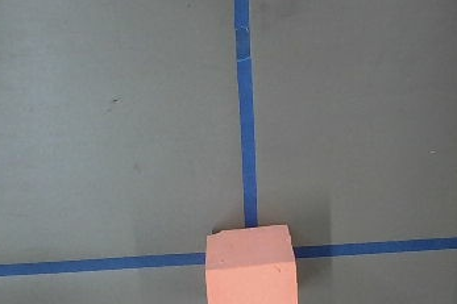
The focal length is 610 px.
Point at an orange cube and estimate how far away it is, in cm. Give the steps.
Pixel: (252, 275)
Endpoints: (207, 289), (295, 280)
Apparent size = sqrt((295 - 207)^2 + (289 - 280)^2) = 88 px
Real size: about 5.9 cm
Depth = focal length * real size / apparent size = 610 * 5.9 / 88 = 40.9 cm
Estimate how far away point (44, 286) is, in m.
0.470
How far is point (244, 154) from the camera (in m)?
0.450
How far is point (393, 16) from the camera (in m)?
0.428
